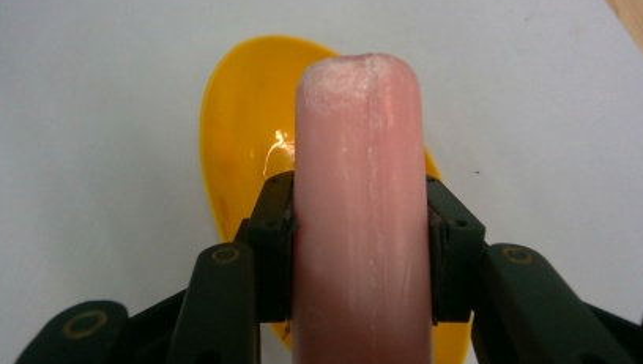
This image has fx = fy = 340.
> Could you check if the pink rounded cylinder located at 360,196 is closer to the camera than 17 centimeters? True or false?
True
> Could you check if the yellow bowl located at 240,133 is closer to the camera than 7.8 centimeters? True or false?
False
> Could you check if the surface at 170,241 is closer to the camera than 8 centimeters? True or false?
False
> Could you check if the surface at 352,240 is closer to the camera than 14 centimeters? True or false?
True
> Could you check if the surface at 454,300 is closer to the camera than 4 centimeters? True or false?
False
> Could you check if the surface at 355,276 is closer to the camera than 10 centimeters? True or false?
True
